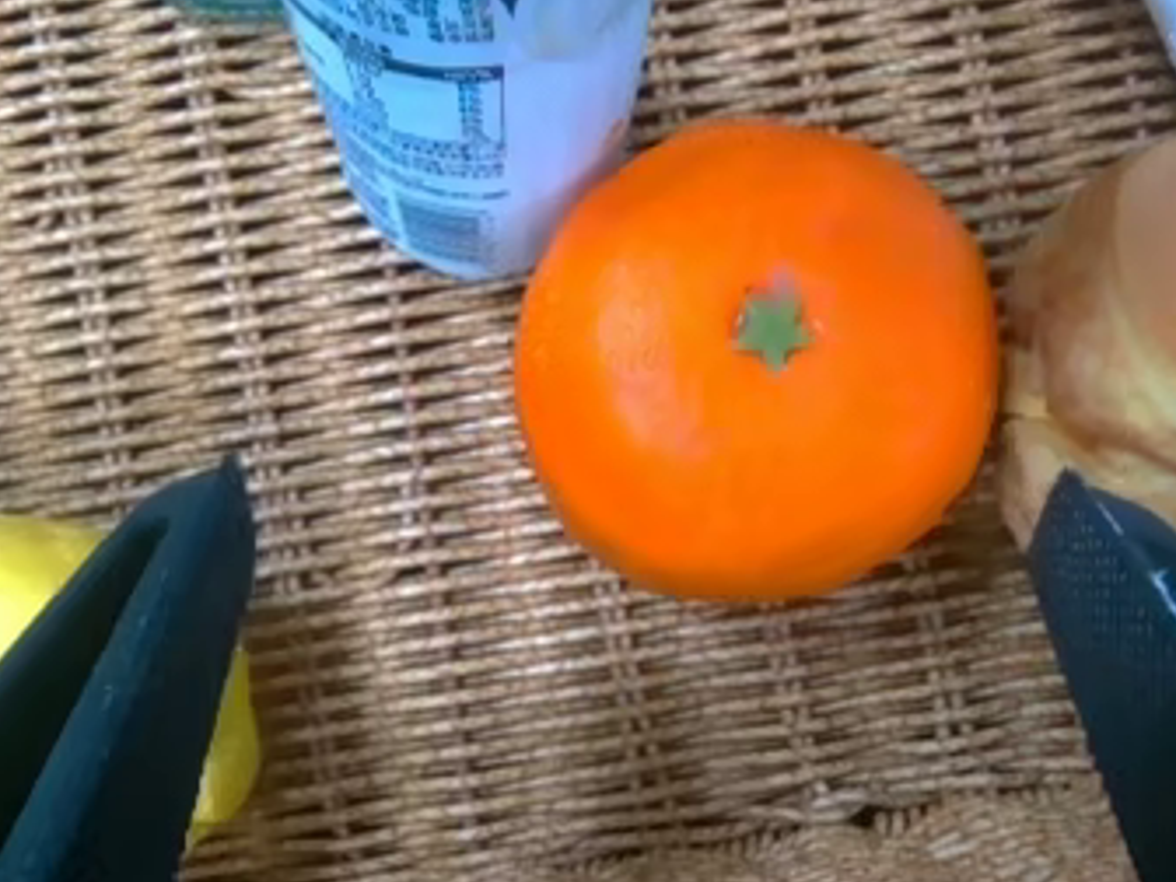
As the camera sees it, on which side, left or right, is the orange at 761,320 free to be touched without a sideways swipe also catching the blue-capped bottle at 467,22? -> right
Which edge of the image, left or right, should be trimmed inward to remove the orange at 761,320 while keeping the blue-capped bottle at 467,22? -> right
